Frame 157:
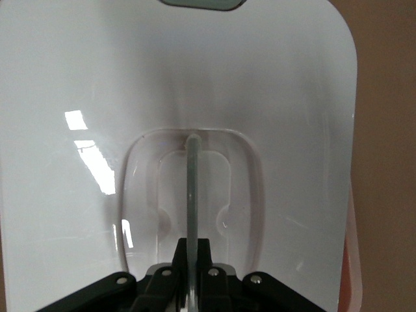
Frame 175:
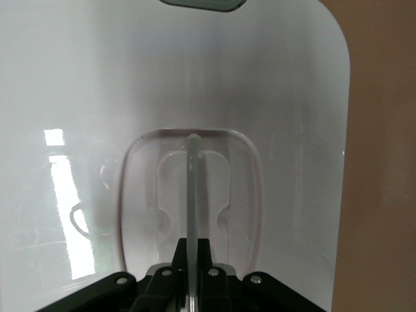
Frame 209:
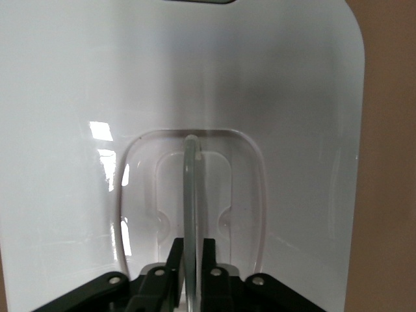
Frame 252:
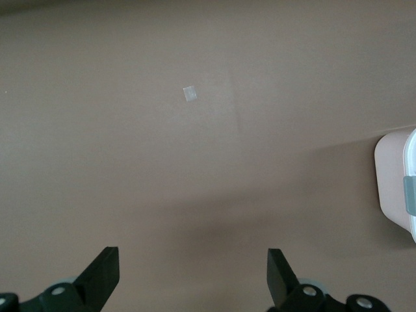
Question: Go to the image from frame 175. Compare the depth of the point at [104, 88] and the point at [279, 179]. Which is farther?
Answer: point at [279, 179]

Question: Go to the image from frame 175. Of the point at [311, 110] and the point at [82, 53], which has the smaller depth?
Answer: point at [82, 53]

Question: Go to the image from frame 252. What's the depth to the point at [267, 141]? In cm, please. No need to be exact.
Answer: 55

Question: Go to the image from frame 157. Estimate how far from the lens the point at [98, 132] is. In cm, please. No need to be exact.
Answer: 18

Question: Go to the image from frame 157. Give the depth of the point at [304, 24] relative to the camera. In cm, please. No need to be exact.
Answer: 19

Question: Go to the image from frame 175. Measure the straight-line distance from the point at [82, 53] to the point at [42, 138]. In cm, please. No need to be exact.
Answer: 6

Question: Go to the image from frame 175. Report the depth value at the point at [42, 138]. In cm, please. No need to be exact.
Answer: 17

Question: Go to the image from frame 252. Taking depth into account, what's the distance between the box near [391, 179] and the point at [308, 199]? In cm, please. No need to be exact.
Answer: 16

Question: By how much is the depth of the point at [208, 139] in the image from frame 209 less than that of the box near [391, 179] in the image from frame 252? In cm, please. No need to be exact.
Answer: 26

